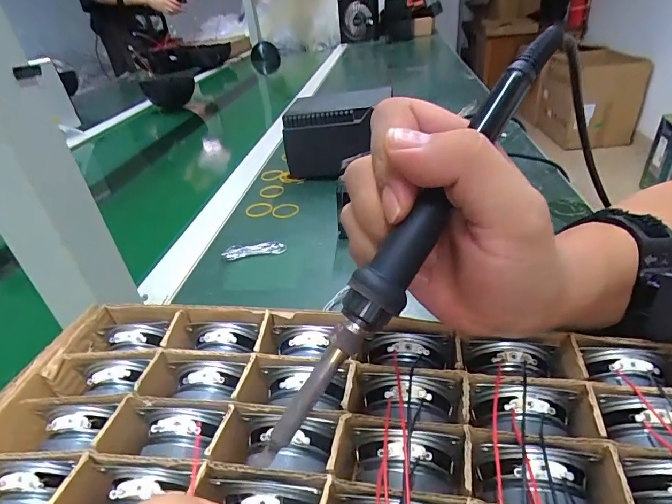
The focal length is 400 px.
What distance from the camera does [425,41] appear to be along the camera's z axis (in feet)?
5.636

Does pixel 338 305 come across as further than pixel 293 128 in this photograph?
No

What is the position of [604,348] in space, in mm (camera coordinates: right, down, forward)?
(137, 49, 205)

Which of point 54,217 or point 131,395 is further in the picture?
point 54,217

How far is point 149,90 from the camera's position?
0.919 meters

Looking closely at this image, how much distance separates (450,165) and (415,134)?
0.018 meters

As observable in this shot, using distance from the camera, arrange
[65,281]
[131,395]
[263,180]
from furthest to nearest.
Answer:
[263,180], [65,281], [131,395]

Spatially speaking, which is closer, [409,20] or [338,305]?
[338,305]

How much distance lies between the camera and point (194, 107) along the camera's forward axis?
64.93 inches

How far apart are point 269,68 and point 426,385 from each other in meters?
1.492

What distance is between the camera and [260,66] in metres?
1.466

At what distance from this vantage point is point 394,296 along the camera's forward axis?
0.497ft

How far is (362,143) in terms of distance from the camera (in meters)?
0.516

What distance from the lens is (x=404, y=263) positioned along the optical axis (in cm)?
15.5

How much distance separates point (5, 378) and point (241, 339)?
35.1cm

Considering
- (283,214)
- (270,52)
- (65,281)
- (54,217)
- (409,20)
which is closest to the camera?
(54,217)

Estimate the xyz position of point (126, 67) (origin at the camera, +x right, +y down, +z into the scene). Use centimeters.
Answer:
(-81.1, -71.8, 157.5)

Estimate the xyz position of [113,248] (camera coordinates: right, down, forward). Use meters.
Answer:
(-0.159, -0.002, 0.291)

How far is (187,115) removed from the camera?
1.005m

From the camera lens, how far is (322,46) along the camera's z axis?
1821mm

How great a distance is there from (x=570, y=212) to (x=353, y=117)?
0.262m

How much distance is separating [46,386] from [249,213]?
0.923ft

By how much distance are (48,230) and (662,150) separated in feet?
6.879
